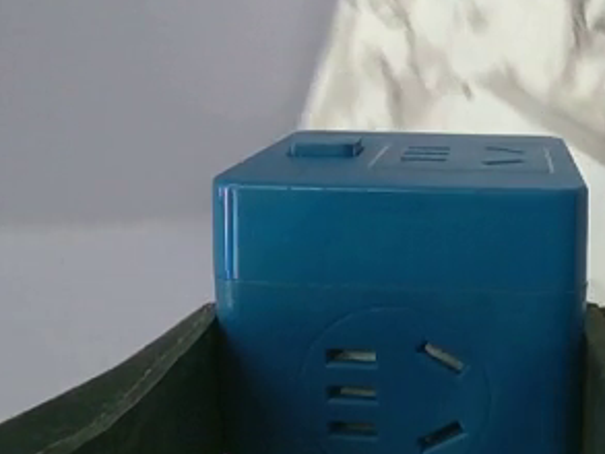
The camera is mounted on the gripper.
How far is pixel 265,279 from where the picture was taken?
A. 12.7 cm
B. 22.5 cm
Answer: A. 12.7 cm
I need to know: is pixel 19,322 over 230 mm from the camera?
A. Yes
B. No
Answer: A. Yes
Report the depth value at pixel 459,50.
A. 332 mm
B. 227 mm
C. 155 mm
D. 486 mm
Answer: D. 486 mm
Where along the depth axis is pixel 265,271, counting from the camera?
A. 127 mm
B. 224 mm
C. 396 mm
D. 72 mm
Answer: A. 127 mm
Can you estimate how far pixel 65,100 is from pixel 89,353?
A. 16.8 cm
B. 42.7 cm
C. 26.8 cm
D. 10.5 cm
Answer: A. 16.8 cm
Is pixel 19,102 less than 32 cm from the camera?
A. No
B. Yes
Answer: A. No
